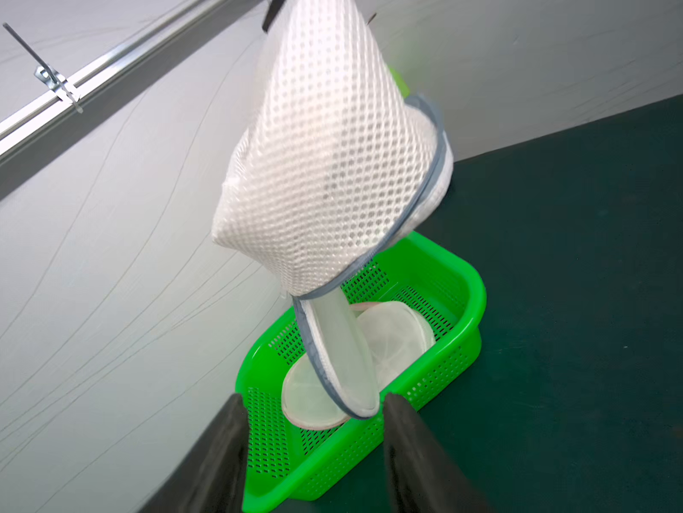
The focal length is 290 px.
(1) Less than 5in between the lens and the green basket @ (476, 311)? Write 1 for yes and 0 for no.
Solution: 0
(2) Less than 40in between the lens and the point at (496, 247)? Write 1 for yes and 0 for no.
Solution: 1
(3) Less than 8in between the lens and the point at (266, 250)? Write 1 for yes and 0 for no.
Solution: 1
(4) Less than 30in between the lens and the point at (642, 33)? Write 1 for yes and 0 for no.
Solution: 1
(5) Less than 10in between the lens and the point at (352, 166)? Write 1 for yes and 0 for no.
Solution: 1
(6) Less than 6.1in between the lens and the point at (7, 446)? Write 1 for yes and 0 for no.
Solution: 0
